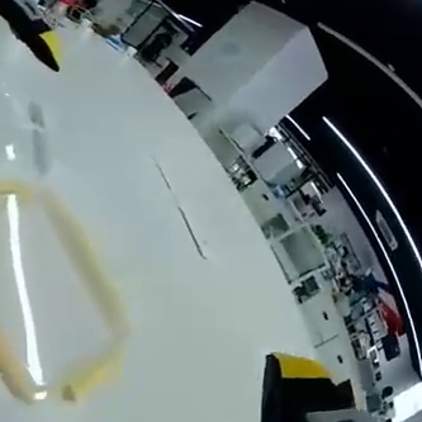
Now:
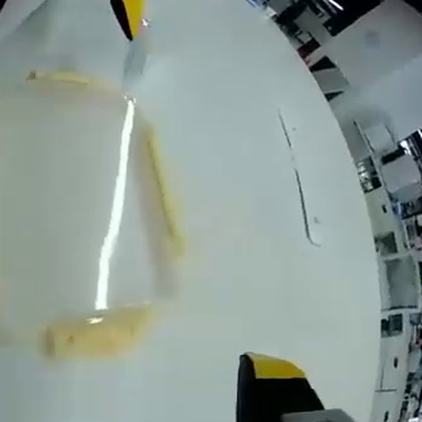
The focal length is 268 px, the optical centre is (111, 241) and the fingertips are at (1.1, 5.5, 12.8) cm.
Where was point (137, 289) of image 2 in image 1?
[102, 343]
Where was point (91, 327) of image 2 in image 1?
[84, 377]
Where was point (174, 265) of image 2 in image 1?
[120, 317]
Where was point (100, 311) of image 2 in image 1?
[85, 364]
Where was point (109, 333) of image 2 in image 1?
[96, 378]
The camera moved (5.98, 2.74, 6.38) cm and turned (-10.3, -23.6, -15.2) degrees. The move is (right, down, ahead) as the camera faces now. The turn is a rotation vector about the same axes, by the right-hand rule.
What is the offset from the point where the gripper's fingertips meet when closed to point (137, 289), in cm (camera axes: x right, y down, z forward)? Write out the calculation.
Match in image 1: (102, 343)
Lens distortion: small
With the camera's turn undone = (102, 343) rotated by (10.3, 23.6, 15.2) degrees = (193, 304)
Disparity in x = 193 − 137 = 56 px
Pixels from centre = 193 − 111 = 82 px
Depth = (focal length × move right − pixels from centre × move ahead) / disparity = (268 × 5.98 − 82 × 6.38) / 56 = (1602.64 − 523.16) / 56 = 1079.48 / 56 = 19.3 cm
Right of the camera = (x − centre x) × depth / focal length = (137 − 111) × 19.3 / 268 = 1.9 cm
Down from the camera = (y − centre y) × depth / focal length = (289 − 241) × 19.3 / 268 = 3.5 cm
From the fingertips = (right, down, depth) − fingertips = (1.9, 3.5, 19.3) − (1.1, 5.5, 12.8) = (0.8, -2.0, 6.5) cm
Would closing now pinch that exact spot? no
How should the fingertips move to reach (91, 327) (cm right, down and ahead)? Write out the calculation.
Match in image 1: (84, 377)
Lens distortion: too large to triangulate
Depth ≈ 16.8 cm
Right of the camera ≈ -1.3 cm
Down from the camera ≈ 5.6 cm
From the fingertips = (right, down, depth) − fingertips = (-1.3, 5.6, 16.8) − (1.1, 5.5, 12.8) = (-2.4, 0.1, 4.0) cm
Would closing now pinch that exact spot? no
